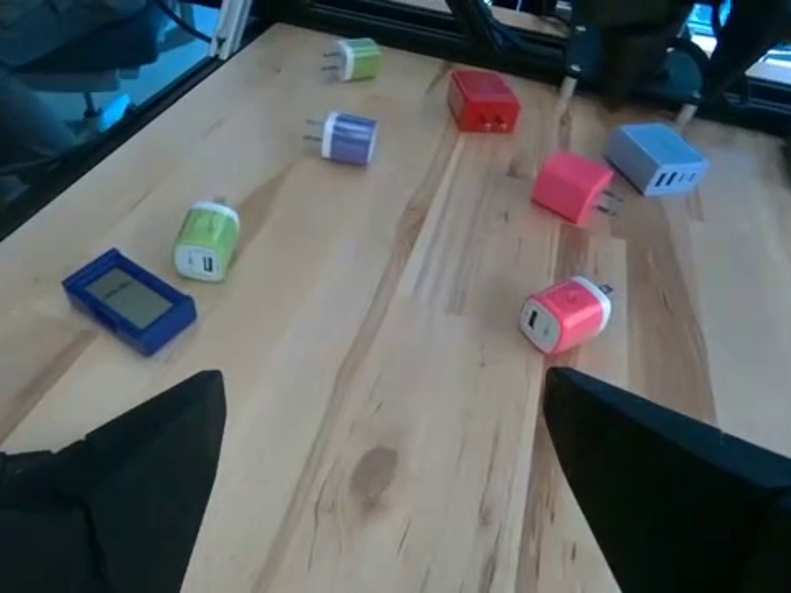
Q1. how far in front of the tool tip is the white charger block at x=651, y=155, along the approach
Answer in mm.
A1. 305 millimetres.

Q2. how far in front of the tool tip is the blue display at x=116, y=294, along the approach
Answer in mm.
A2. 165 millimetres.

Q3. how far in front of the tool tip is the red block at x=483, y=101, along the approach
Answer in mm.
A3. 358 millimetres.

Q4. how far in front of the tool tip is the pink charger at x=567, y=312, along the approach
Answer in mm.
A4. 157 millimetres.

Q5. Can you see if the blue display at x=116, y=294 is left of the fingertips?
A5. Yep.

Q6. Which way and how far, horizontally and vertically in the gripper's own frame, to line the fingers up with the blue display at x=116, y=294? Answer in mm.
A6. Left: 131 millimetres, down: 42 millimetres.

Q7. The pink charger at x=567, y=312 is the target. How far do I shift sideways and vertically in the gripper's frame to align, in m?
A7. Right: 0.102 metres, down: 0.048 metres.

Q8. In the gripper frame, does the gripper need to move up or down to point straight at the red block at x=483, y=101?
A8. Up.

